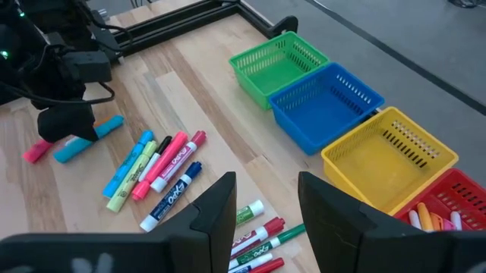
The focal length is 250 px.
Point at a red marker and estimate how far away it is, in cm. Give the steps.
Position in the image: (179, 140)
Edges: (135, 198), (184, 132)
Size in the image = sqrt((184 - 135)^2 + (198 - 132)^2) = 82 px
Actual size ≈ 12.6 cm
Depth = focal length * actual size / size in the image = 250 * 12.6 / 82 = 38.4 cm
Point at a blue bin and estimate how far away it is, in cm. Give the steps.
Position in the image: (328, 101)
Edges: (284, 130), (360, 80)
Size in the image = sqrt((360 - 284)^2 + (130 - 80)^2) = 91 px
Actual size ≈ 15.2 cm
Depth = focal length * actual size / size in the image = 250 * 15.2 / 91 = 41.8 cm
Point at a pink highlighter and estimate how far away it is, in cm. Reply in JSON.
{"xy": [38, 150], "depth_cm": 40.7}
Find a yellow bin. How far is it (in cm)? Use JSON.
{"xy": [387, 158], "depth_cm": 39.0}
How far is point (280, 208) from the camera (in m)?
0.36
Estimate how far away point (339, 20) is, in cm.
207.6
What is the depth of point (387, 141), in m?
0.40
